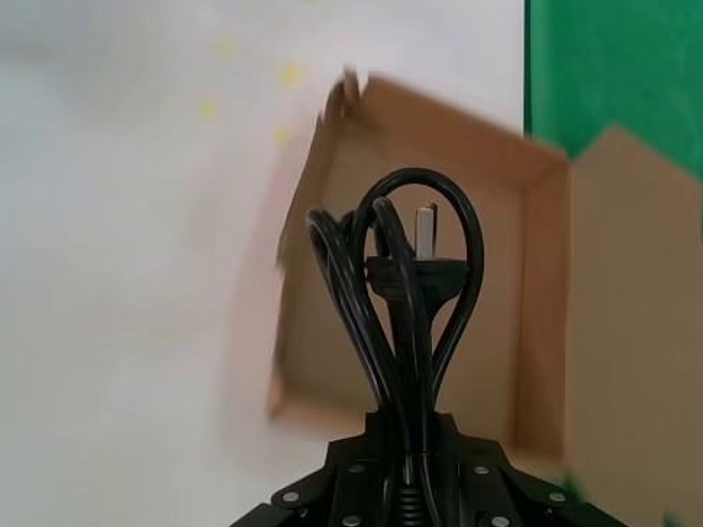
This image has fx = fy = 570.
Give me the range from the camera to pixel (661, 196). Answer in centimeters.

Depth: 46.2 centimeters.

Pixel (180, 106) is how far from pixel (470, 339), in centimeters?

~26.2 centimeters

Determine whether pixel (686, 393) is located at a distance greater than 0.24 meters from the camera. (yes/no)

yes

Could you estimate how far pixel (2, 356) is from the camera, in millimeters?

That's 315 millimeters.

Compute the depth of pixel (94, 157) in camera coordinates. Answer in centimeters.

The camera is 36.6 centimeters from pixel (94, 157).

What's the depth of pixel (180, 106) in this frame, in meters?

I'd estimate 0.397 meters.

